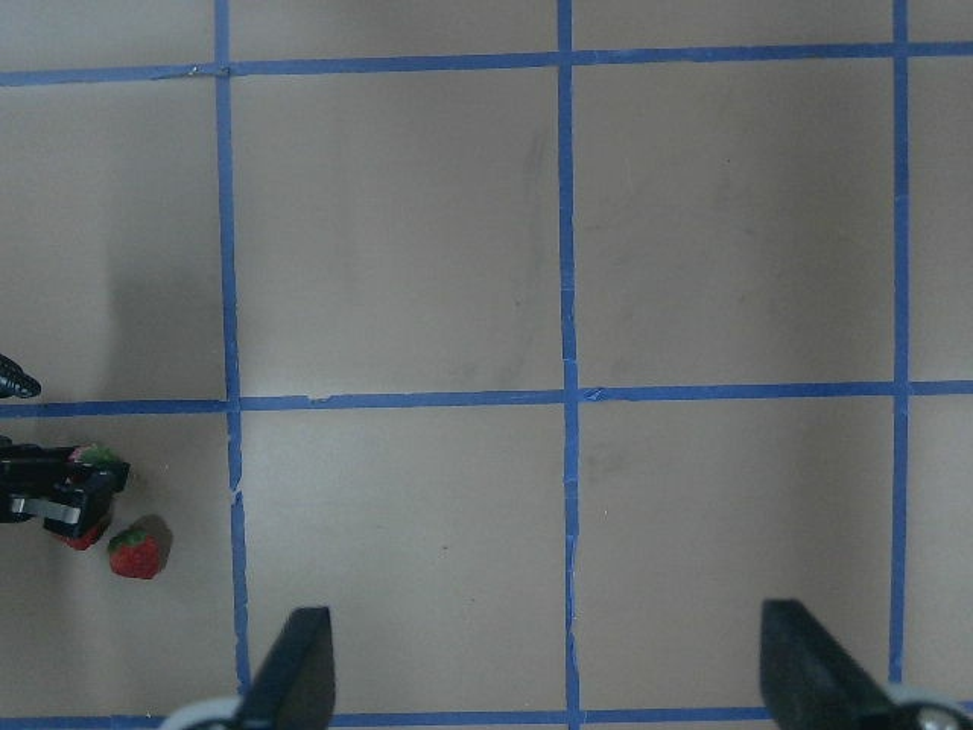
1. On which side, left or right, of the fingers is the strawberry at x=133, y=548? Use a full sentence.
The strawberry at x=133, y=548 lies to the gripper's left.
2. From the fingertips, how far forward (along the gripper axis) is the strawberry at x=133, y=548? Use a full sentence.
The fingertips would come level with the strawberry at x=133, y=548 after a forward move of 31.6 cm.
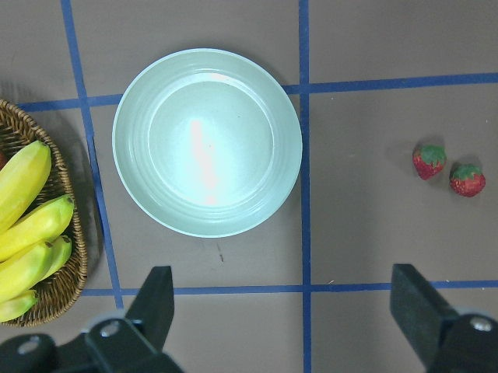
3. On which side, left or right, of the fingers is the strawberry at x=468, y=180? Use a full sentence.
The strawberry at x=468, y=180 lies to the gripper's right.
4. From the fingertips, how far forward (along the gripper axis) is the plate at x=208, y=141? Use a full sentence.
The fingertips would come level with the plate after a forward move of 24.1 cm.
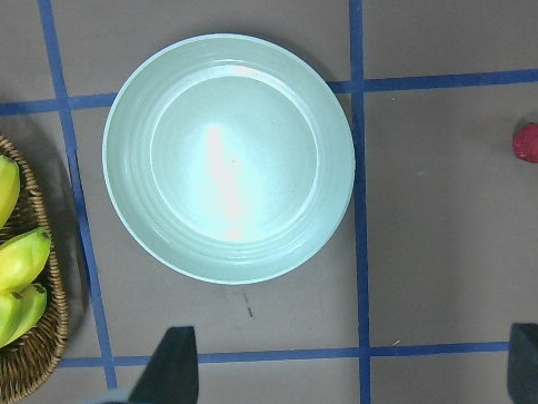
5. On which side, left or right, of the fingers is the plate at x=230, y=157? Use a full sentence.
The plate lies to the gripper's left.
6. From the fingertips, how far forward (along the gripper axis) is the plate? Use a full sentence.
The fingertips would come level with the plate after a forward move of 26.9 cm.
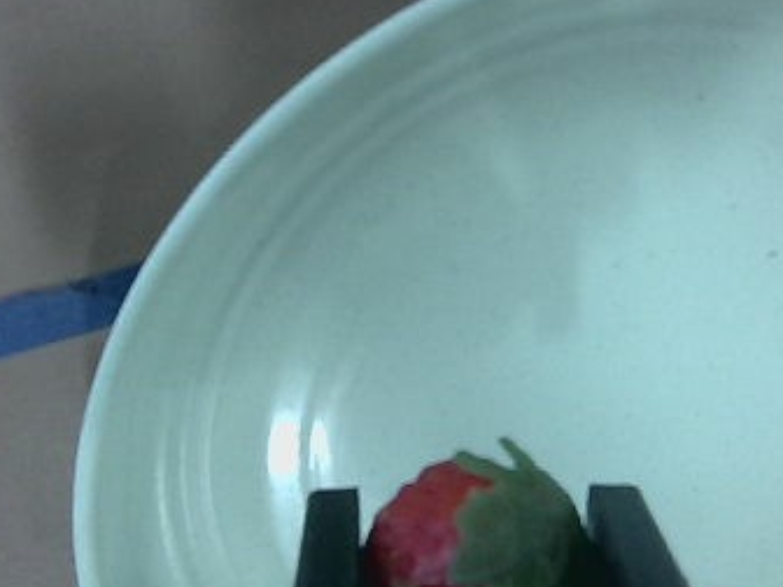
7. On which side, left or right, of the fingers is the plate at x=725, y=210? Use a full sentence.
The plate lies to the gripper's right.
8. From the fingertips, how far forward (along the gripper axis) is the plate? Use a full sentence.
The fingertips would come level with the plate after a forward move of 4.1 cm.
